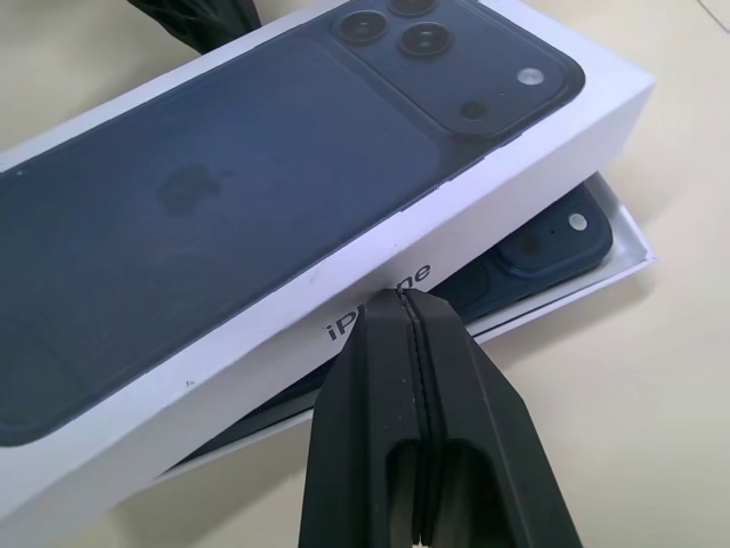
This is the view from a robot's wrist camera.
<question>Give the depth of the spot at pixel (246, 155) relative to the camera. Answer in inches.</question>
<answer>4.2</answer>
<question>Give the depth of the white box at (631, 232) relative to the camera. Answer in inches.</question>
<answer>5.2</answer>
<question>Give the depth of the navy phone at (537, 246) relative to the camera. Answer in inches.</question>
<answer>5.0</answer>
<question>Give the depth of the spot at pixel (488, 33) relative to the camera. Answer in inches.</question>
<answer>4.6</answer>
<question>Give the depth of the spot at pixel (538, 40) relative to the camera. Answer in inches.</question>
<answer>4.5</answer>
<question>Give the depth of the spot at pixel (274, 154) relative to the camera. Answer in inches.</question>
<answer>4.1</answer>
